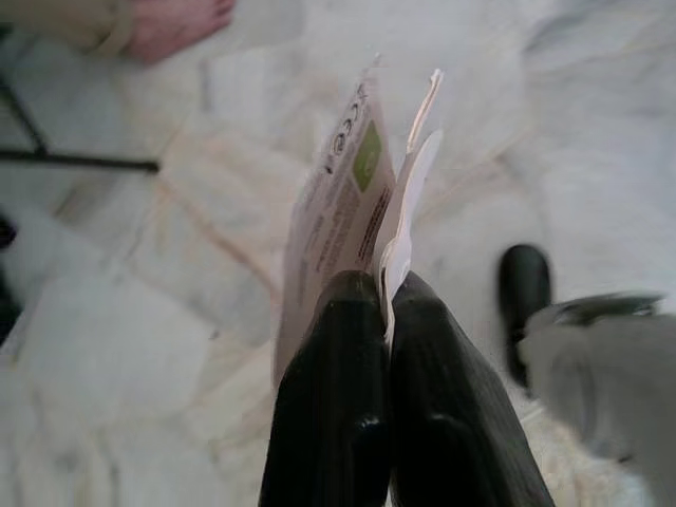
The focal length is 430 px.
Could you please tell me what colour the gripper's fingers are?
The gripper's fingers are black.

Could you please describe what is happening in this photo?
A gripper with dark fingers is pinching a thin, pale, flat item with printing on it above a marble-like floor. Part of a person's bare foot shows at the upper left, with a thin dark metal bar below it. A blurry pale object and a dark rounded shape are on the right.

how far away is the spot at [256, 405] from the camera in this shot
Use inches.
I'd say 28.1 inches.

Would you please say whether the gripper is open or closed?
Closed on a thin item

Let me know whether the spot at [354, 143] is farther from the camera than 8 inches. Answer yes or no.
No.

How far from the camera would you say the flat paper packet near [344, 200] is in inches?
About 5.2 inches from the camera.

